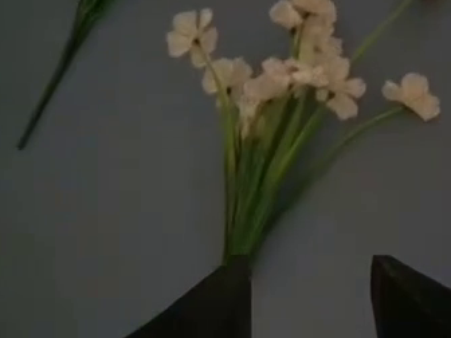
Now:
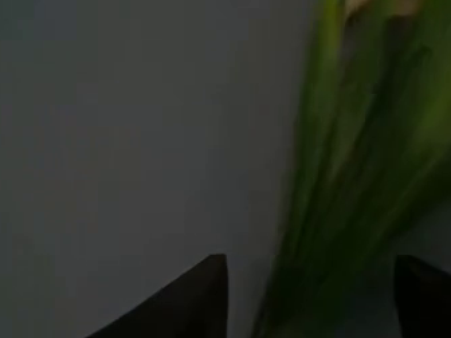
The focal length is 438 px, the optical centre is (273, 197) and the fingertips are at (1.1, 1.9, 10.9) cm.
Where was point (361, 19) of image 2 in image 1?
[244, 143]
